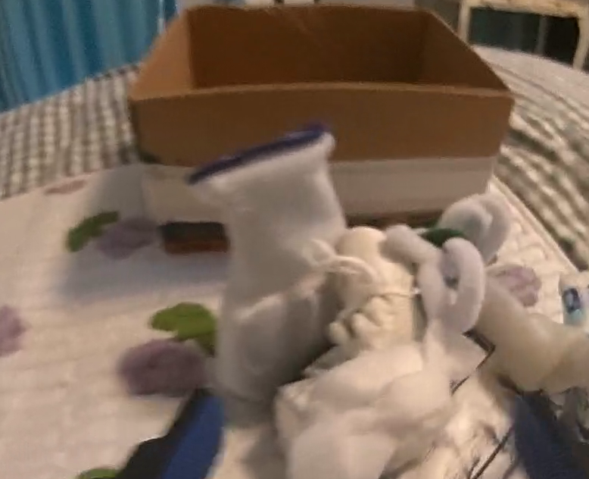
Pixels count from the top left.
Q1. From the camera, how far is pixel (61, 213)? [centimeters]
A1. approximately 33.5 centimeters

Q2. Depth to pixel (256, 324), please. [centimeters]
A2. approximately 19.0 centimeters

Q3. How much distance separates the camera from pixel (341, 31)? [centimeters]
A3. approximately 37.3 centimeters

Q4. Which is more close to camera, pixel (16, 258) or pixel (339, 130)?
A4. pixel (339, 130)

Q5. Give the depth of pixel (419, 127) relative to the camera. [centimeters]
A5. approximately 24.4 centimeters

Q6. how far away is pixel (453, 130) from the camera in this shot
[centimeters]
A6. approximately 24.7 centimeters

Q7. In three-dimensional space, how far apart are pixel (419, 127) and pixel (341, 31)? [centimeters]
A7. approximately 17.8 centimeters

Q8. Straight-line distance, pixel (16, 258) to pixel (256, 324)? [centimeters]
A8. approximately 22.3 centimeters

